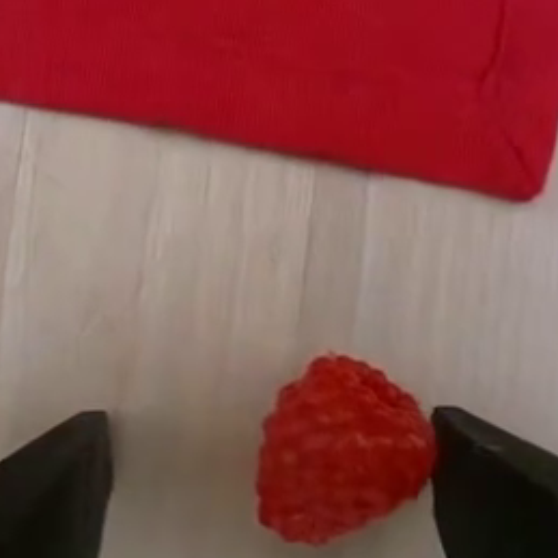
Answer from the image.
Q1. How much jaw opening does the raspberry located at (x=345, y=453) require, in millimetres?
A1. 20 mm

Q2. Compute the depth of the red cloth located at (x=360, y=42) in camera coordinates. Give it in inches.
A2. 4.1 in

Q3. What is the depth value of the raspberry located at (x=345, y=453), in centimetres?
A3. 8.9 cm

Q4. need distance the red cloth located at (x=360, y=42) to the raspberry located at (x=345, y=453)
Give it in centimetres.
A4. 6.1 cm

